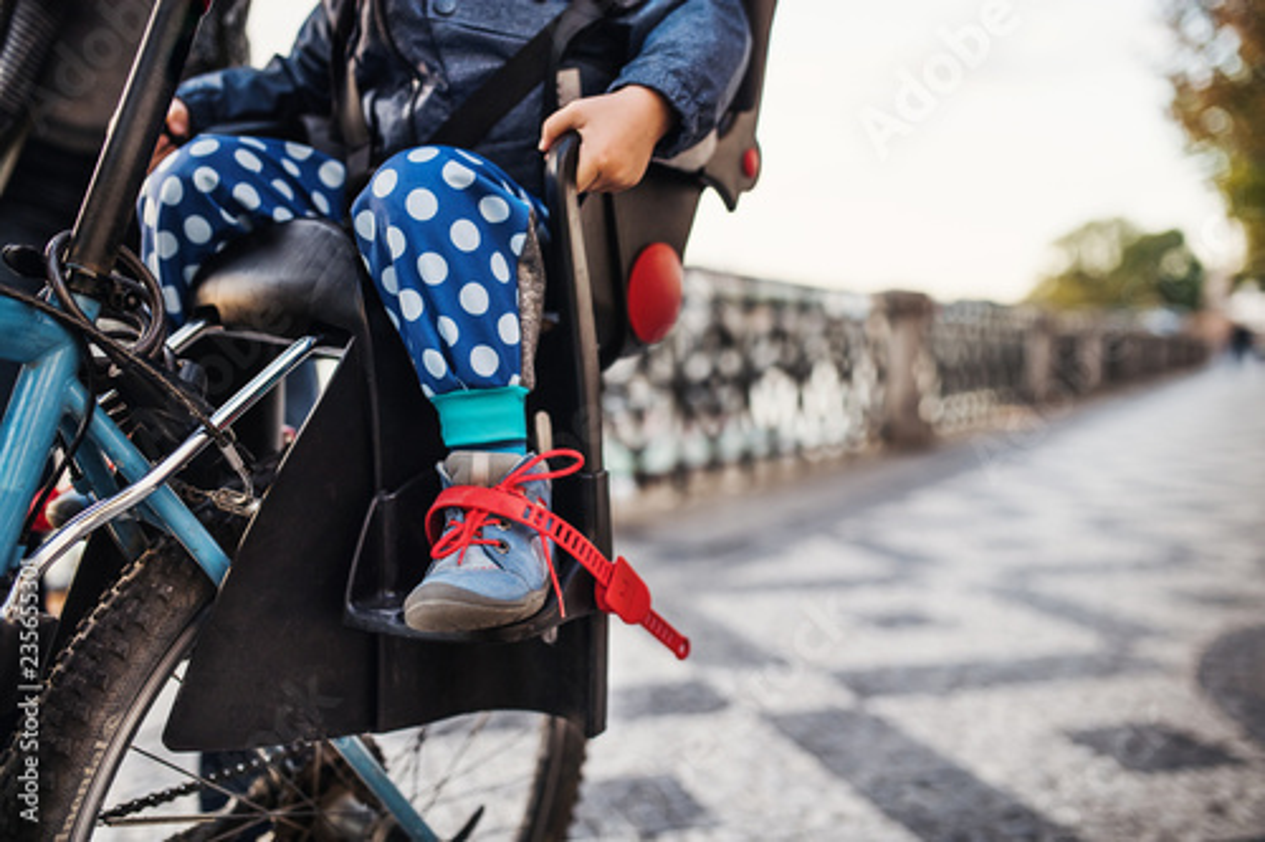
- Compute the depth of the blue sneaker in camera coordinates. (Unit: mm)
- 918mm.
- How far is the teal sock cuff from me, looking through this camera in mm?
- 941mm.
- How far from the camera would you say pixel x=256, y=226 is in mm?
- 1022mm.
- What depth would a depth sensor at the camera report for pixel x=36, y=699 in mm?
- 829mm.
